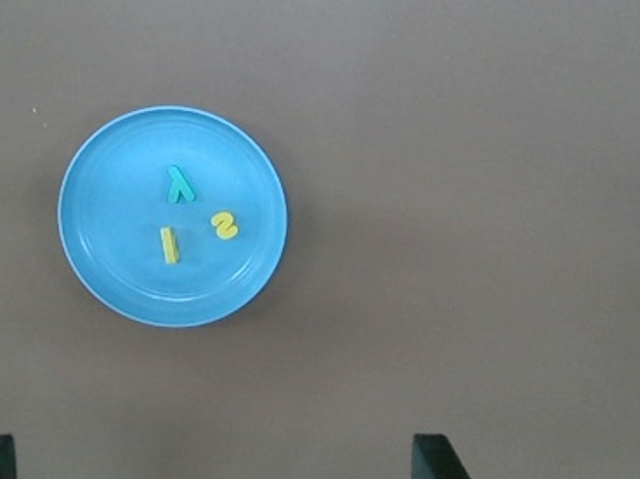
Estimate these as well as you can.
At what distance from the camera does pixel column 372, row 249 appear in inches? 24.5 in
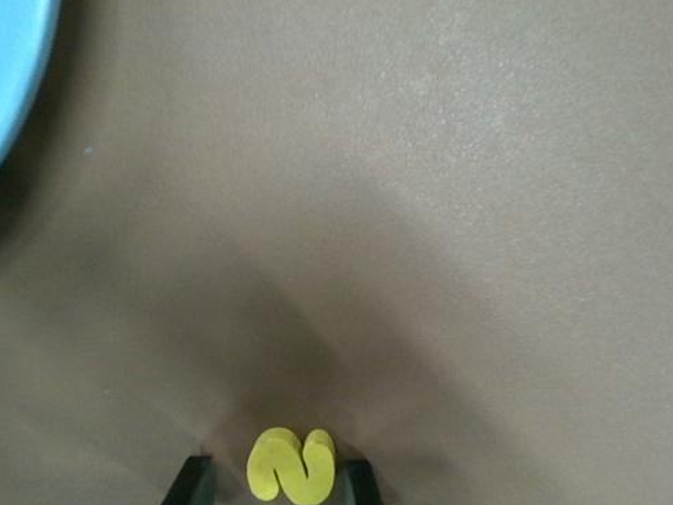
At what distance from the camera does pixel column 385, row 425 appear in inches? 5.9 in
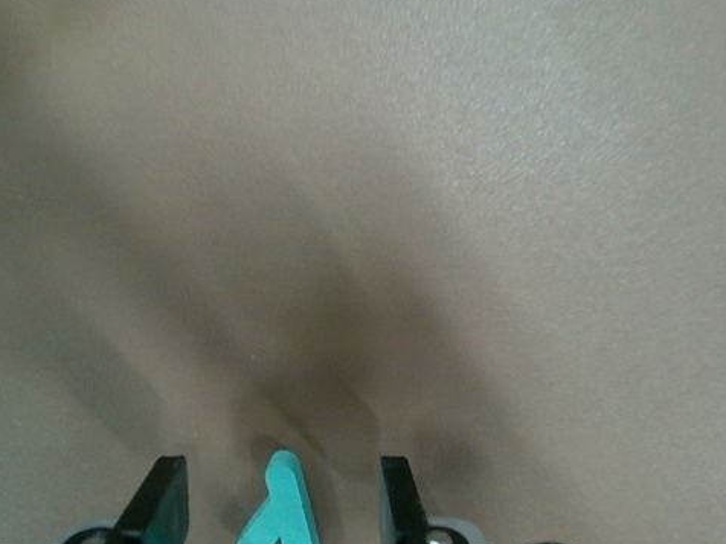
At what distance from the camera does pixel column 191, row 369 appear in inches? 6.3 in
